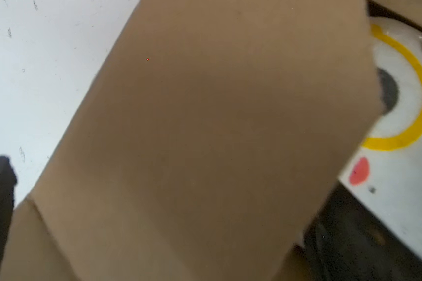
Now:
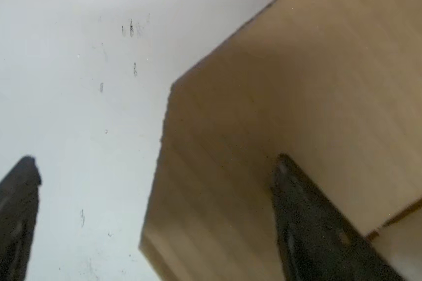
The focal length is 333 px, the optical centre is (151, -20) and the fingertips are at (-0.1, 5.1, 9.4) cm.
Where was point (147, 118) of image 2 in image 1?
[55, 43]
